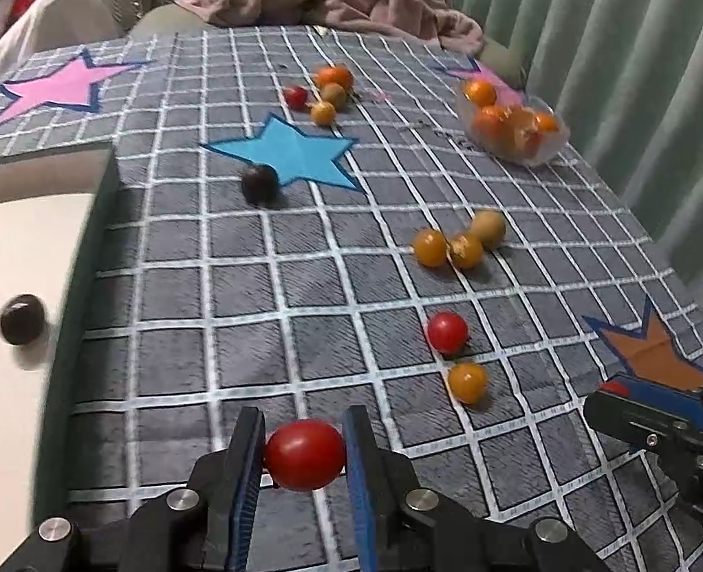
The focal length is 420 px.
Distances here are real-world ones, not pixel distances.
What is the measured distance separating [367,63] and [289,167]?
0.998ft

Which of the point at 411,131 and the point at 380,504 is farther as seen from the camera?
the point at 411,131

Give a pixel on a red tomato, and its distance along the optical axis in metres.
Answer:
(304, 456), 0.103 metres

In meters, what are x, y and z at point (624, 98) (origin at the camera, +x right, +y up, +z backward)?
(0.574, 0.388, -0.683)

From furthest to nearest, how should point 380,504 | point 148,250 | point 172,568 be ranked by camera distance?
1. point 148,250
2. point 380,504
3. point 172,568

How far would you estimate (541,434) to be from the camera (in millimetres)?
201

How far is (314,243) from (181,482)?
0.531ft

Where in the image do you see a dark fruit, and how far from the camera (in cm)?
(23, 321), 16.0 cm

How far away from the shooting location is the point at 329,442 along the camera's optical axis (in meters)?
0.107

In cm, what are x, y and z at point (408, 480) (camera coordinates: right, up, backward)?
(1.3, -4.3, -8.7)

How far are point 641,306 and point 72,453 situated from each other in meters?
0.398

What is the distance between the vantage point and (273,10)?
82.8 cm

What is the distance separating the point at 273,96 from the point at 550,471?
40.2cm

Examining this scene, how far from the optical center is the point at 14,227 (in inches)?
8.66

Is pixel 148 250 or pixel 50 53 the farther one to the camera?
pixel 50 53

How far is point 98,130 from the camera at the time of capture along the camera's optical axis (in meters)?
0.316

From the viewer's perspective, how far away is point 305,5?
86.7 cm

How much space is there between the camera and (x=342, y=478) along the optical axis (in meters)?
0.169

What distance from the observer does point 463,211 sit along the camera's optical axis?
317mm
